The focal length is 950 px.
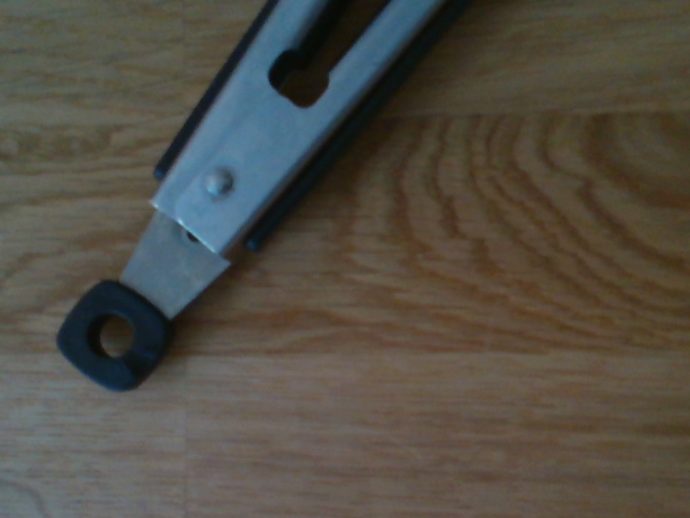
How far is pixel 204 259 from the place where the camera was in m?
0.216

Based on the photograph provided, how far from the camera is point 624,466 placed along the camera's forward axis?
0.214 metres

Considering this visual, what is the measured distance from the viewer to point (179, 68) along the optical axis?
0.741 ft

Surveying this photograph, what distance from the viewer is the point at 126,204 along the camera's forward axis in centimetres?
22.6

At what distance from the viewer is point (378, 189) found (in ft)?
0.725

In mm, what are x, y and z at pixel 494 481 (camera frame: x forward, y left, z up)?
(216, -34, -51)

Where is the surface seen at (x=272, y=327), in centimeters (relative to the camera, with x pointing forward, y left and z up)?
(22.2, 1.7, -1.6)

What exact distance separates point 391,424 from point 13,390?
0.090m

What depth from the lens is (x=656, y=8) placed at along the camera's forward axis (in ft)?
0.713

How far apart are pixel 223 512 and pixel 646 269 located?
112mm

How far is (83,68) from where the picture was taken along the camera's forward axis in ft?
0.747

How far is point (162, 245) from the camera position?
0.218 m

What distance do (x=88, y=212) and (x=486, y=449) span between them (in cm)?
10.8

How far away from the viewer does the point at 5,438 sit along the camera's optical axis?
22.7cm

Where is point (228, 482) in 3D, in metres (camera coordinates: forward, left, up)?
(0.221, 0.027, -0.052)

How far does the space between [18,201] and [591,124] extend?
13.5 cm

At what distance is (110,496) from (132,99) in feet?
0.307

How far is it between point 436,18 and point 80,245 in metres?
0.098
